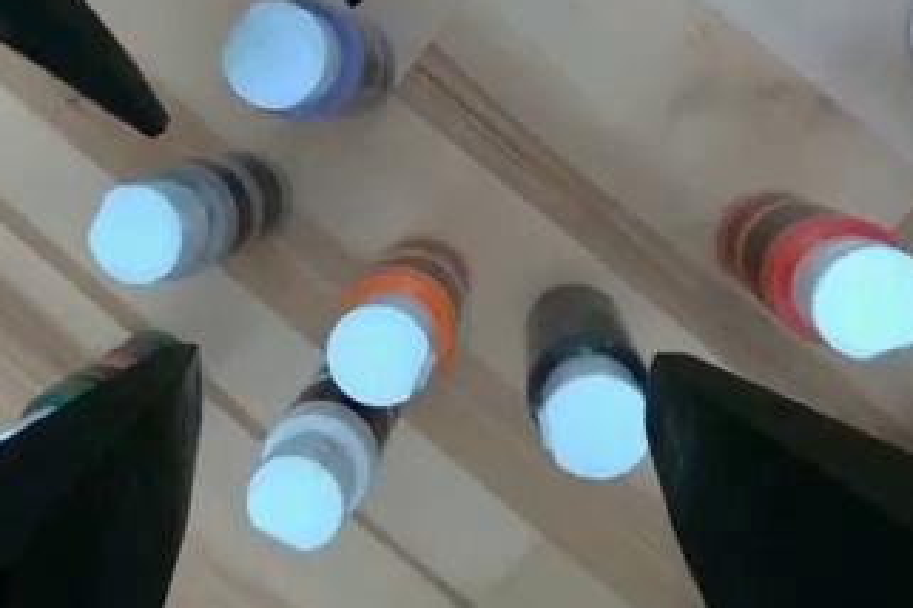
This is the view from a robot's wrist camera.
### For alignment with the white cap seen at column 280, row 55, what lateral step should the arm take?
26 mm left.

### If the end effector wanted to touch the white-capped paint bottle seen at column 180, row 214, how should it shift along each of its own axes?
53 mm left, 25 mm down and 130 mm forward.

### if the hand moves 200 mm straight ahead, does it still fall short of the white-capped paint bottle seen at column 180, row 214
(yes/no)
No.

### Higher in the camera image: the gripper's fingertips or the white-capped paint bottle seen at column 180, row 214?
The white-capped paint bottle seen at column 180, row 214.

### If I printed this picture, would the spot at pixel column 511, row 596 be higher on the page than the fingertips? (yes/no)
No.

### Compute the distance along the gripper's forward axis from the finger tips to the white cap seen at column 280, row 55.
About 134 mm.

